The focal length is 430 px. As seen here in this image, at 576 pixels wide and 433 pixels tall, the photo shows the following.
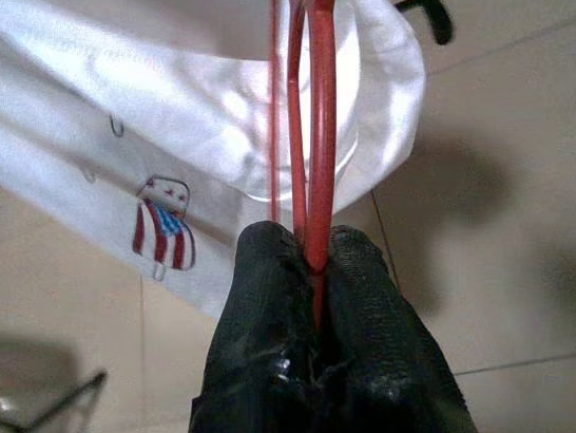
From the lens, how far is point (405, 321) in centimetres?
6.5

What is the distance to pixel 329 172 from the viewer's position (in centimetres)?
7.3

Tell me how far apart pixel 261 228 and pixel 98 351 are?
0.94 metres

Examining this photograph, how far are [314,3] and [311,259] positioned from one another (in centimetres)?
4.3

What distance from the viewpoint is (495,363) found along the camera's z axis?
2.127 ft

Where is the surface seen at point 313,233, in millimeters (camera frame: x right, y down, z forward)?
(5, 3, 78)

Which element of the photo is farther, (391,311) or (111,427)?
(111,427)

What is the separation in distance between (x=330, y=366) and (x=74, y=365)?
3.274 ft

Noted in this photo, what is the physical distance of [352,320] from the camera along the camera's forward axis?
6.5 centimetres

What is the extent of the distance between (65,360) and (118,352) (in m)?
0.14

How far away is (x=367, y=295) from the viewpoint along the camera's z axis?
0.07 m

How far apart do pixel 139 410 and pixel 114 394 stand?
0.07 metres

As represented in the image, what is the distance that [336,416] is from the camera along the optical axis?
6.1 cm

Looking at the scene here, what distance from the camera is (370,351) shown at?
0.06 m

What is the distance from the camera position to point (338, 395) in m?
0.06

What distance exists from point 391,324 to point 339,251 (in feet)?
0.06

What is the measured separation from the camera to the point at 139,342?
2.810 ft

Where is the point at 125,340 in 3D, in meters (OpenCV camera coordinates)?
(-0.337, 0.257, 0.869)

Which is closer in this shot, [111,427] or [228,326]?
[228,326]

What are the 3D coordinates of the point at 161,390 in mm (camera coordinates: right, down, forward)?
(-243, 335, 815)

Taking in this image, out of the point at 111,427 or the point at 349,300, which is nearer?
the point at 349,300
